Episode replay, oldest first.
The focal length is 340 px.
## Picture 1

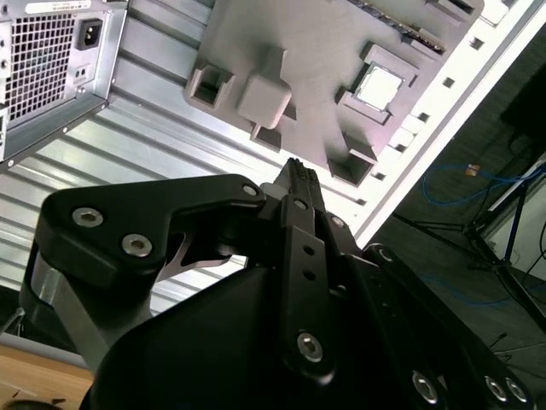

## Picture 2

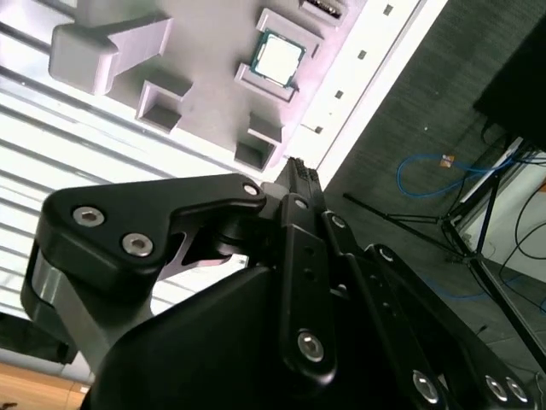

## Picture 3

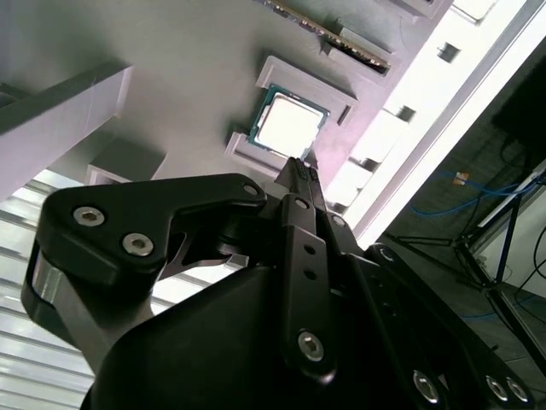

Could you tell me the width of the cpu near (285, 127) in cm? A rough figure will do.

4

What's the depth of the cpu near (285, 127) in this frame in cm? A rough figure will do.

20

